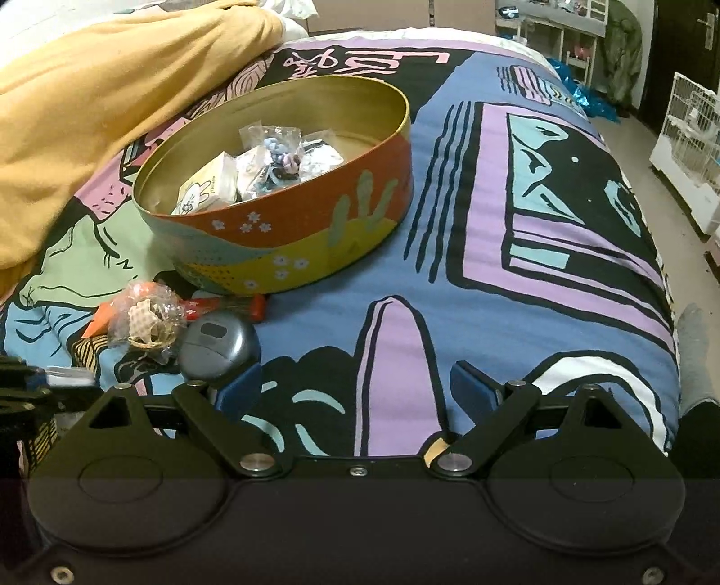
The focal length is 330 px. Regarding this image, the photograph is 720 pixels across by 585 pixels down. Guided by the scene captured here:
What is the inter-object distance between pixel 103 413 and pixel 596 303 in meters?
0.286

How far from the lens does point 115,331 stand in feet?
0.694

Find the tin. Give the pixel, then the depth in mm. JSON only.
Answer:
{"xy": [288, 234], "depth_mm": 218}

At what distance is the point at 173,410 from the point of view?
0.077m

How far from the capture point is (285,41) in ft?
2.818

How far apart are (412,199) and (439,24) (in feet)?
6.753

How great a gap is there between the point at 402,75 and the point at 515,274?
1.544ft

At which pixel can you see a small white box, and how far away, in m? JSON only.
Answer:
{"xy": [207, 191], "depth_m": 0.272}

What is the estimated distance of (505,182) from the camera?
0.967ft

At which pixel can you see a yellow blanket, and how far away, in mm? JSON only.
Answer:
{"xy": [104, 99], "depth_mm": 404}

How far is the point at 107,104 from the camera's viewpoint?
414 mm

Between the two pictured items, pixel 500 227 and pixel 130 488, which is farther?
pixel 500 227

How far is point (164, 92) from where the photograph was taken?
501 mm

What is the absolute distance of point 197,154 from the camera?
1.188ft

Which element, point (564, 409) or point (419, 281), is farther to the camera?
point (419, 281)

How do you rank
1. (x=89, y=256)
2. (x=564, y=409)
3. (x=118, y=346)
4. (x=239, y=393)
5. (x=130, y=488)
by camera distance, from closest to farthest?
(x=130, y=488), (x=564, y=409), (x=239, y=393), (x=118, y=346), (x=89, y=256)

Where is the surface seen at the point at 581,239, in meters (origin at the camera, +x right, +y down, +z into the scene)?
(0.195, -0.037, 0.243)

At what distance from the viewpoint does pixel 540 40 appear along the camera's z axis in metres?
1.694

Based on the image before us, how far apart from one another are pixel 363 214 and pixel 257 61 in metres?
0.781

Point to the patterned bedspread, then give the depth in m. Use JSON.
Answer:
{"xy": [518, 279], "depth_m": 0.227}

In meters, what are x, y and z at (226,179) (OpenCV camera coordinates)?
(-0.115, -0.090, 0.272)

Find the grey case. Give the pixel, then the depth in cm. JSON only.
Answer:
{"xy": [218, 349], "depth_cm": 20.1}
